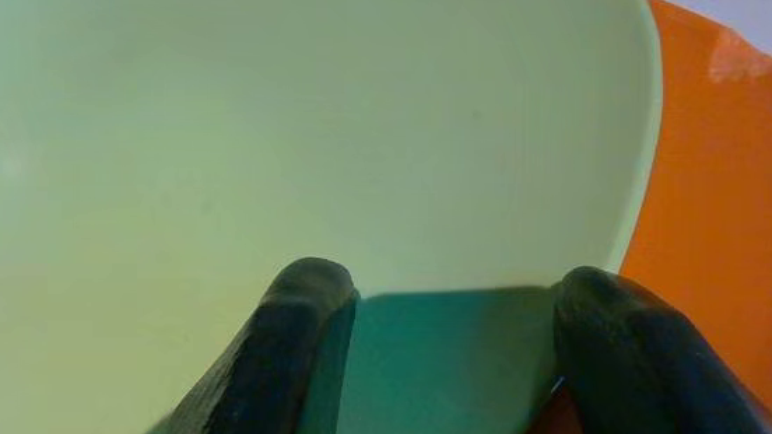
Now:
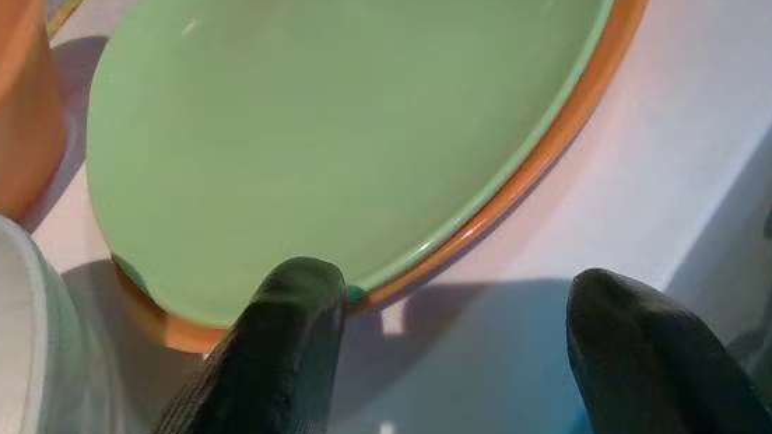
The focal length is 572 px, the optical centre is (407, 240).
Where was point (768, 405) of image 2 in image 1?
on the gripper
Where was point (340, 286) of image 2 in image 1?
on the gripper
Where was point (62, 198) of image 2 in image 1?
out of view
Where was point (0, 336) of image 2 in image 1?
out of view
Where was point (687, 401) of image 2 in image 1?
on the gripper
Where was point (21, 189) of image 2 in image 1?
out of view
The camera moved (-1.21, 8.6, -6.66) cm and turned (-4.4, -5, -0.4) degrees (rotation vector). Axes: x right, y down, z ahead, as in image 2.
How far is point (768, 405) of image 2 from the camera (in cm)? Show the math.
In image 1: it moves with the camera, so can't triangulate
Depth by eye ≈ 6.3 cm
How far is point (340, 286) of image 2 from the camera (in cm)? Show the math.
In image 1: it moves with the camera, so can't triangulate
Depth by eye ≈ 10.3 cm
